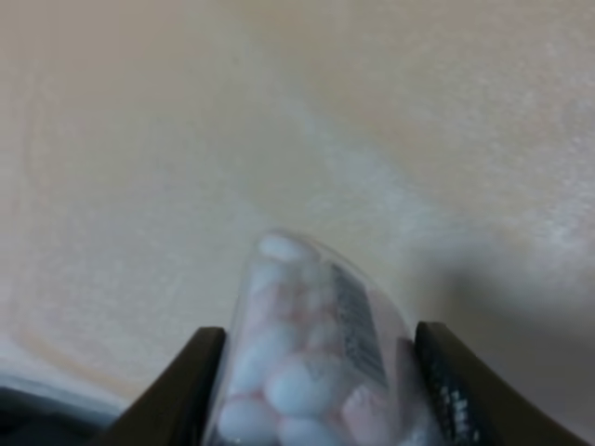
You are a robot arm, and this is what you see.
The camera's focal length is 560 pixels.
The depth of the spot at pixel x=535, y=360 is 9.8in.
The depth of the spot at pixel x=521, y=67 is 8.4in.
The depth of the spot at pixel x=59, y=295 is 10.3in.
The depth of the spot at pixel x=308, y=27 is 8.5in.
The depth of the spot at pixel x=183, y=71 is 8.8in.
The depth of the spot at pixel x=301, y=189 is 9.3in.
